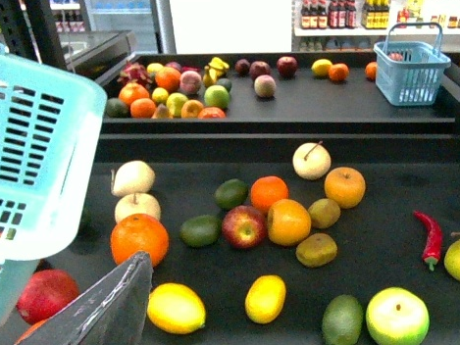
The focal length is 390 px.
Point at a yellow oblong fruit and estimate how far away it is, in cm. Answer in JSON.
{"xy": [267, 298], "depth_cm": 56.7}
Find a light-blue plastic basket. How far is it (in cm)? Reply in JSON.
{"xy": [21, 154], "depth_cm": 53.6}
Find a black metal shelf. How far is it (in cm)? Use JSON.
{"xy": [393, 184], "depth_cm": 89.7}
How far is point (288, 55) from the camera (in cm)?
179.1
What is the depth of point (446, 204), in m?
0.83
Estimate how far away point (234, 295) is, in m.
0.63
